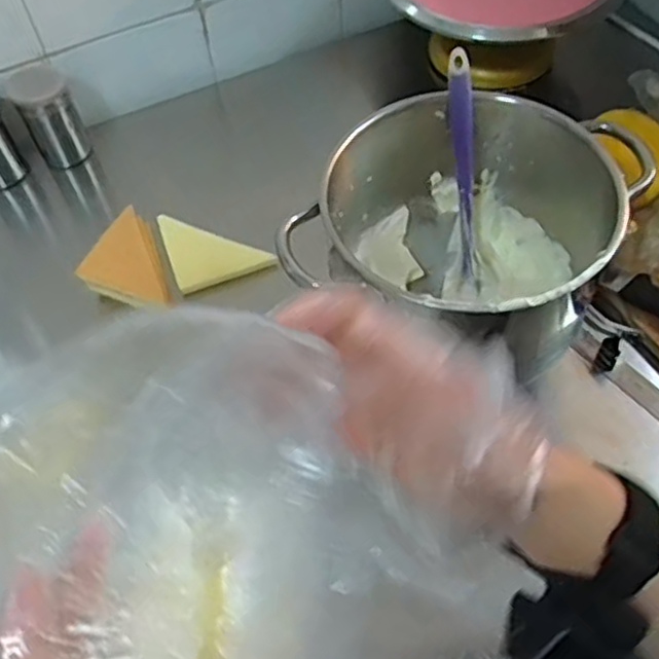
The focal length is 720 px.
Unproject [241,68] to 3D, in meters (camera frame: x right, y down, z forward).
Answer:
(-0.124, -0.367, 1.007)

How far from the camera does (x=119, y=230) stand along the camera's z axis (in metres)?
0.793

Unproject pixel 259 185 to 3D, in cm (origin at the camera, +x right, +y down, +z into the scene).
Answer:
(-10.8, -22.1, 110.5)

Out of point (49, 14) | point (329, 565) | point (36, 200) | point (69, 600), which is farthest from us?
point (36, 200)

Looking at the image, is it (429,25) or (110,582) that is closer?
(110,582)

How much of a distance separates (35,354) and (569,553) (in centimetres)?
89.5

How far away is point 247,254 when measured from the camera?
2.551 feet

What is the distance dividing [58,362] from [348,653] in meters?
0.675

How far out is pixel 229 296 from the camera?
31.46 inches

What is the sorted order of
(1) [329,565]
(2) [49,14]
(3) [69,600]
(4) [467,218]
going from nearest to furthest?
(3) [69,600]
(1) [329,565]
(4) [467,218]
(2) [49,14]

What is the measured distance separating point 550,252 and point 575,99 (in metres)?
0.453

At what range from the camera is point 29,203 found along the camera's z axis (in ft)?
3.090

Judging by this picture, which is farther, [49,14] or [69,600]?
[49,14]

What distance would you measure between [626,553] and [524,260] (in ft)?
1.344

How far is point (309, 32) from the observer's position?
1.013m

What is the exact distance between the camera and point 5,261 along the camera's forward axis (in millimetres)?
969

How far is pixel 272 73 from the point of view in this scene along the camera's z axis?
1.064 metres

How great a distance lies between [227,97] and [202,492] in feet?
2.909

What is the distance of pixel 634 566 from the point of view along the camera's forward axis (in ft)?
1.069

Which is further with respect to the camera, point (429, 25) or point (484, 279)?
point (429, 25)

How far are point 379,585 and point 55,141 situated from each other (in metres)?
0.653

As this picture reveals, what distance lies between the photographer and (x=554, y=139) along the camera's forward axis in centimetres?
61.6

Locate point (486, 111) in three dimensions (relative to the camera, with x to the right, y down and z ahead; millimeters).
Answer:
(136, -188, 620)
